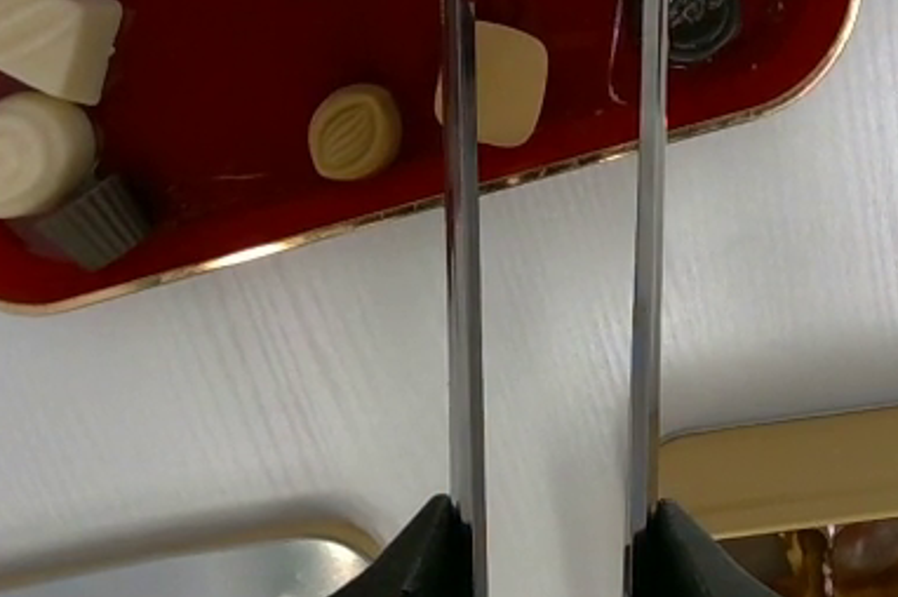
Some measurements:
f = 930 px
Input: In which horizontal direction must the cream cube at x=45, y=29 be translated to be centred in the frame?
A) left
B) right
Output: B
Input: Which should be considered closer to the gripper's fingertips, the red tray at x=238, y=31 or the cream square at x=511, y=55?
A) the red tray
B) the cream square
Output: B
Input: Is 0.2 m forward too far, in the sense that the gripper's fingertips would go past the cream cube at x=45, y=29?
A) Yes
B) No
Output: A
